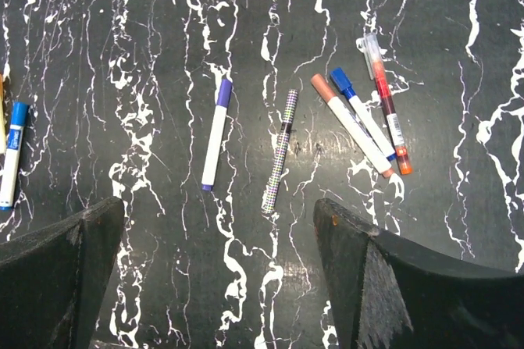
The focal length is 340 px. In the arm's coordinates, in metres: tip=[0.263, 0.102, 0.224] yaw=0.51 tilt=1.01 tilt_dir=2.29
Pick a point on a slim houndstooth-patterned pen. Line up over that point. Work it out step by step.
Slim houndstooth-patterned pen: pixel (288, 116)
Where the gripper would land: (288, 202)
Offset right in the picture ~ 0.003 m
Offset up in the picture ~ 0.088 m
Picture right, in the arm's axes = (cos(yaw), sin(yaw)) = (cos(0.51), sin(0.51)) = (0.873, 0.488)
Picture up, in the arm's axes = (-sin(yaw), cos(yaw)) = (-0.488, 0.873)
Move = offset right * picture right + offset up * picture up = 0.003 * (0.873, 0.488) + 0.088 * (-0.488, 0.873) = (-0.040, 0.078) m
New position = tip + move = (0.263, 0.102) + (-0.040, 0.078) = (0.223, 0.180) m
Distance to move = sqrt((-0.040)**2 + 0.078**2) = 0.088 m
Lined up before the move (within 0.02 m)? 0.088 >= 0.02, so no
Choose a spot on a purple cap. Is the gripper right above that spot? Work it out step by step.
Purple cap: pixel (226, 83)
Where the gripper would land: (288, 202)
Offset right in the picture ~ -0.063 m
Offset up in the picture ~ 0.129 m
Picture right, in the arm's axes = (cos(yaw), sin(yaw)) = (cos(0.51), sin(0.51)) = (0.873, 0.488)
Picture up, in the arm's axes = (-sin(yaw), cos(yaw)) = (-0.488, 0.873)
Move = offset right * picture right + offset up * picture up = -0.063 * (0.873, 0.488) + 0.129 * (-0.488, 0.873) = (-0.118, 0.082) m
New position = tip + move = (0.263, 0.102) + (-0.118, 0.082) = (0.145, 0.184) m
Distance to move = sqrt((-0.118)**2 + 0.082**2) = 0.144 m
Lined up (within 0.02 m)? 0.144 >= 0.02, so no
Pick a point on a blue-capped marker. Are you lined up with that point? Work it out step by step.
Blue-capped marker: pixel (338, 77)
Where the gripper would land: (288, 202)
Offset right in the picture ~ 0.054 m
Offset up in the picture ~ 0.122 m
Picture right, in the arm's axes = (cos(yaw), sin(yaw)) = (cos(0.51), sin(0.51)) = (0.873, 0.488)
Picture up, in the arm's axes = (-sin(yaw), cos(yaw)) = (-0.488, 0.873)
Move = offset right * picture right + offset up * picture up = 0.054 * (0.873, 0.488) + 0.122 * (-0.488, 0.873) = (-0.012, 0.133) m
New position = tip + move = (0.263, 0.102) + (-0.012, 0.133) = (0.251, 0.235) m
Distance to move = sqrt((-0.012)**2 + 0.133**2) = 0.134 m
Lined up (within 0.02 m)? 0.134 >= 0.02, so no
